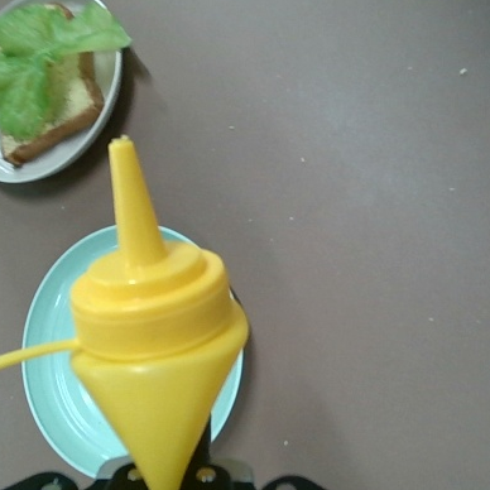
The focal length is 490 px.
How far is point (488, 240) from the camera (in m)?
0.316
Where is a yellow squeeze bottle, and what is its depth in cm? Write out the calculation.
Pixel: (161, 325)
Opposite edges: (77, 331), (229, 372)
Span in the image = √((229 - 77)² + (372 - 331)²) = 157 px
Physical span ≈ 3.6 cm
Depth = focal length · physical span / span in the image = 490 · 3.6 / 157 = 11.2 cm
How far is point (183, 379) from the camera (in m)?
0.109
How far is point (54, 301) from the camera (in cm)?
42.1
